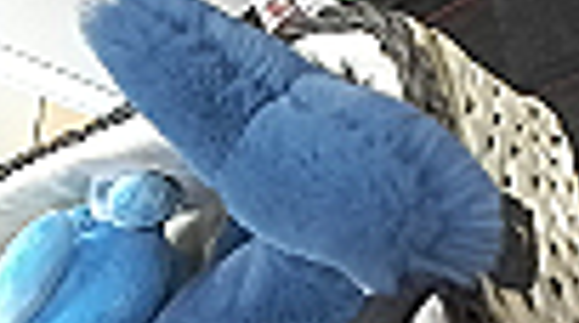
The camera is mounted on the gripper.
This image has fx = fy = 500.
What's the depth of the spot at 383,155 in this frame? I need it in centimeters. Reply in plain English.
11.1 cm from the camera.

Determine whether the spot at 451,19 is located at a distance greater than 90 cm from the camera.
Yes.

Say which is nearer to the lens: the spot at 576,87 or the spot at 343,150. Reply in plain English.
The spot at 343,150 is nearer.

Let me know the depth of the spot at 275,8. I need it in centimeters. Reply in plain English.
It's 112.7 cm away.

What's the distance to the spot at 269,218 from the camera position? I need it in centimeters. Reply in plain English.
About 12.2 cm from the camera.

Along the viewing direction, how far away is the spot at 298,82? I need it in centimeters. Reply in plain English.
The spot at 298,82 sits about 12.5 cm away.

